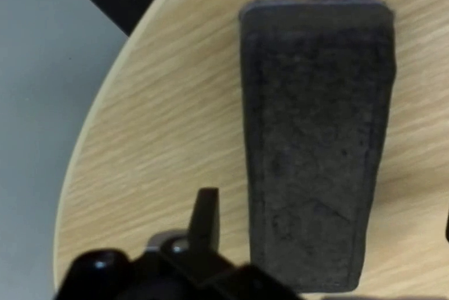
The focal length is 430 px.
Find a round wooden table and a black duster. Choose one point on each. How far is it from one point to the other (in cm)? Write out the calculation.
Round wooden table: pixel (156, 161), depth ≈ 18.6 cm
Black duster: pixel (318, 136), depth ≈ 15.1 cm
Gap in the image plane ≈ 6.6 cm
Depth gap = 18.6 - 15.1 = 3.5 cm
Total distance = √(gap in the image plane² + depth gap²) = √(6.6² + 3.5²) = 7.5 cm
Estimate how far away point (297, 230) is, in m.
0.178
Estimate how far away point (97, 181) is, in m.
0.193
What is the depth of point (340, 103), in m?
0.142
